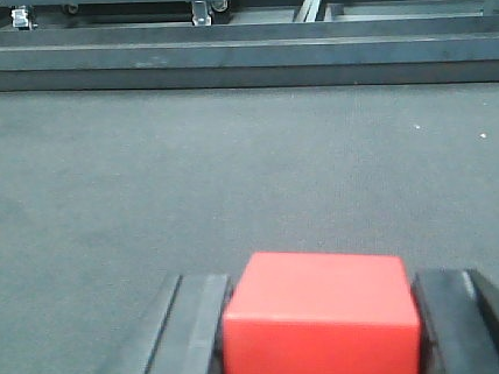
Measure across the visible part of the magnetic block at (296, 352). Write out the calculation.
Actual size ≈ 3.1 cm
Edge pixels: (224, 352), (417, 352)
Size in the image = 417 − 224 = 193 px
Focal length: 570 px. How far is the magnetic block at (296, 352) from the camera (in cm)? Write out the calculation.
Distance from the camera = focal length × actual size ÷ size in the image = 570 × 3.1 ÷ 193 = 9.2 cm
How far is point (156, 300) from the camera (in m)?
0.10
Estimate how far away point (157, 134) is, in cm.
87.1
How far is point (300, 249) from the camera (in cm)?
60.5
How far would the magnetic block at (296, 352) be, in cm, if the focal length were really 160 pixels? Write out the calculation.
Distance from the camera = focal length × actual size ÷ size in the image = 160 × 3.1 ÷ 193 = 2.6 cm
